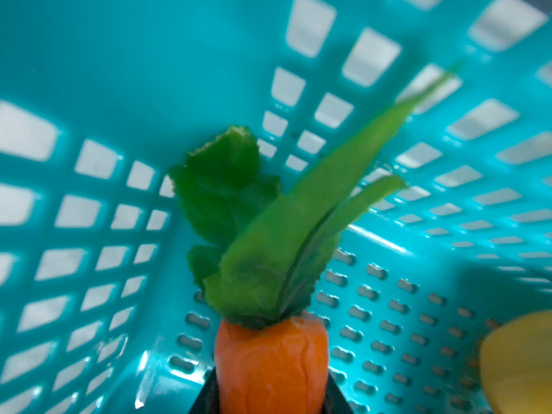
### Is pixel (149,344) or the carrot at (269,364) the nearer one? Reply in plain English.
Looks like the carrot at (269,364).

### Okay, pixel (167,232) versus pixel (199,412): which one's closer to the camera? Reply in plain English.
Pixel (199,412) sits closer.

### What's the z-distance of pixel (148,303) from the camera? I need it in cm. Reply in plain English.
About 8.9 cm.

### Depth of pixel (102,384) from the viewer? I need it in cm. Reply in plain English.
8.0 cm.

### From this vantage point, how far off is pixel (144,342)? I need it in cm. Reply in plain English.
That's 9.1 cm.

